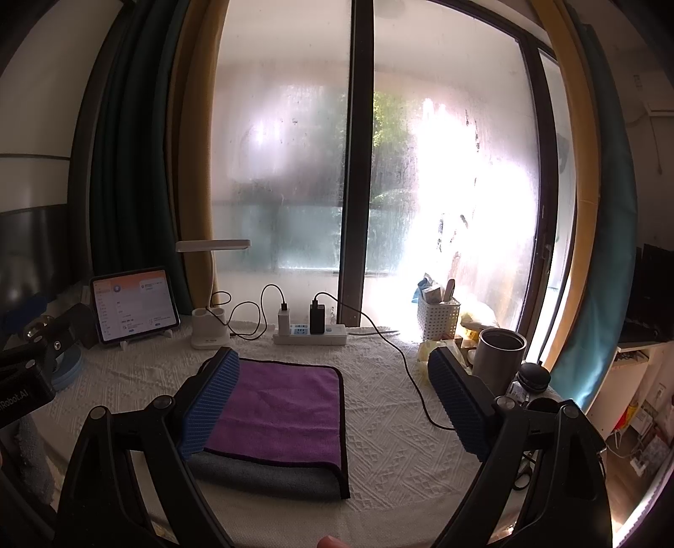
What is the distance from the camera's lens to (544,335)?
34.61 inches

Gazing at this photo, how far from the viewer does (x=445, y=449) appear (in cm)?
31.3

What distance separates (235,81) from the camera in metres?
0.659

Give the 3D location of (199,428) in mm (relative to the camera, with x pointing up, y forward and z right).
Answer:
(-53, 70, -47)

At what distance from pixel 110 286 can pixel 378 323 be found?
85.7cm

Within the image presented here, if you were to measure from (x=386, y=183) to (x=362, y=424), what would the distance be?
0.673m

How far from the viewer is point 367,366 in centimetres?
56.4

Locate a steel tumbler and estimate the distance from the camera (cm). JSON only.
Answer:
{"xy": [499, 363], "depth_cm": 33.2}

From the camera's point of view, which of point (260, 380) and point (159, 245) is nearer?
point (260, 380)

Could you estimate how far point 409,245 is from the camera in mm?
830

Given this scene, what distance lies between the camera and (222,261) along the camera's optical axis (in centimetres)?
81.9

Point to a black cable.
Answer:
(412, 379)

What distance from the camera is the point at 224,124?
0.701 metres

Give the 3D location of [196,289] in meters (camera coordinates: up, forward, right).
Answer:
(-0.038, 0.684, -0.401)

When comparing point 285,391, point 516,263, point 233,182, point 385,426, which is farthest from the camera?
point 516,263

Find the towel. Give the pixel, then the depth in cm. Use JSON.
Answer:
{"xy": [282, 412], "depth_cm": 40.0}

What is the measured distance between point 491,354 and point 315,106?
2.731 ft

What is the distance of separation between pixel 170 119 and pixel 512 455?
2.654 feet

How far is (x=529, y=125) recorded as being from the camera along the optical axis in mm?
726

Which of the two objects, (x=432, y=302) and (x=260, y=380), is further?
(x=432, y=302)
